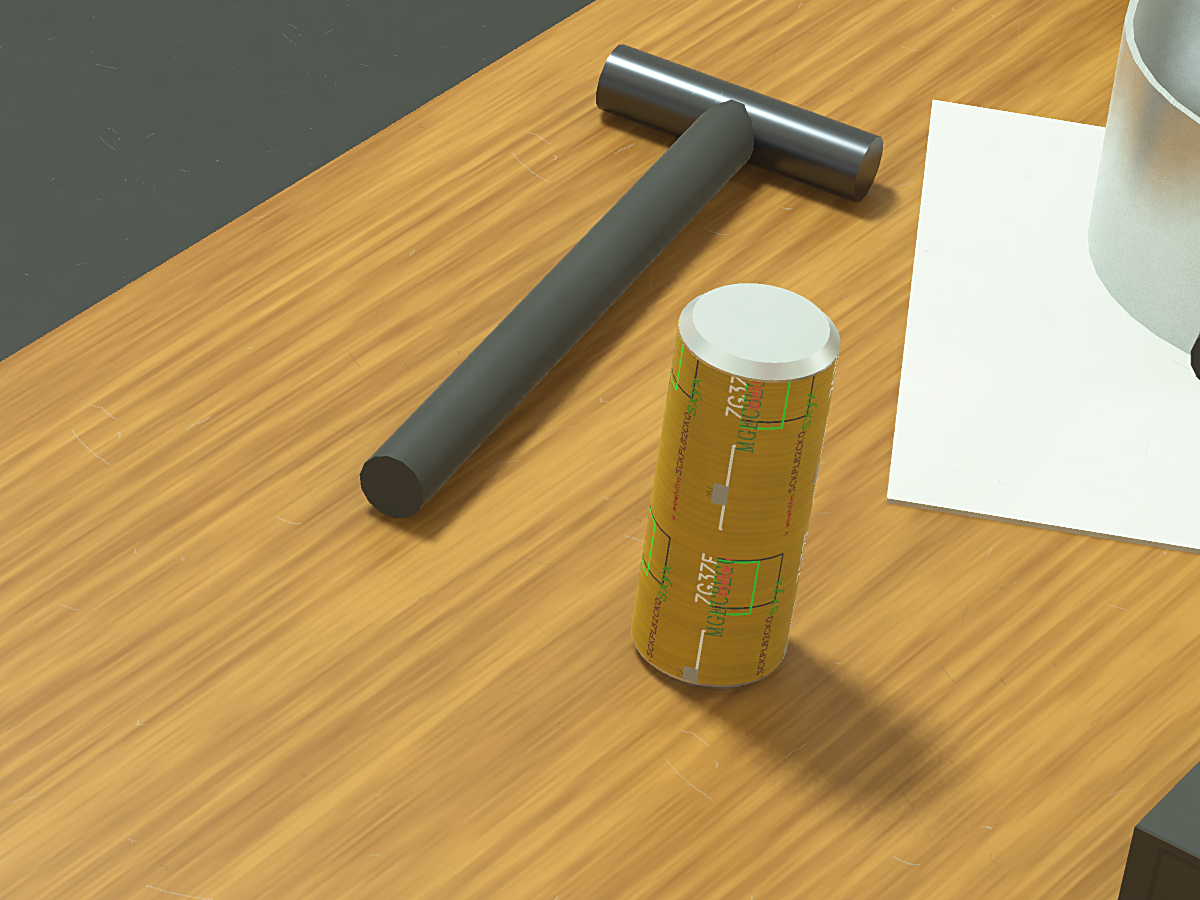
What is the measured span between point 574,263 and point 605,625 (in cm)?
18.3

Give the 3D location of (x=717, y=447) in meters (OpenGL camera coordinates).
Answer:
(0.038, 0.001, -1.720)

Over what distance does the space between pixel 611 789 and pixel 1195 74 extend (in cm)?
47.5

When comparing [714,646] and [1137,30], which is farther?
[1137,30]

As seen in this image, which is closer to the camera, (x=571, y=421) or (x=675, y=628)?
(x=675, y=628)

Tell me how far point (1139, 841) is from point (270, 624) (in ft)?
0.995

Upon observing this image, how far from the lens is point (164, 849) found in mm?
1680

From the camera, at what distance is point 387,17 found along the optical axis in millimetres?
3596

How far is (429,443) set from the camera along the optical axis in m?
1.833

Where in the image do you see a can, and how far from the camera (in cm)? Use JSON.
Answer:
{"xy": [734, 484], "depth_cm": 172.6}

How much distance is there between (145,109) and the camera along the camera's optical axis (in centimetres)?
346.7

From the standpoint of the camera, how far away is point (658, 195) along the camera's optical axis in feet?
6.483

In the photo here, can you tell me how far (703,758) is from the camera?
1.750 m

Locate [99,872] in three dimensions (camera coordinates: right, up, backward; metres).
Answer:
(-0.157, -0.133, -1.668)

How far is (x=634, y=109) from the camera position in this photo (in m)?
2.050

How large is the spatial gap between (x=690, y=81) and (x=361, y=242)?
0.156 metres

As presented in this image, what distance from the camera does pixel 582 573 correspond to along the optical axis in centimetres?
182.4

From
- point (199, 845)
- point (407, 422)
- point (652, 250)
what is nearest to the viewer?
point (199, 845)
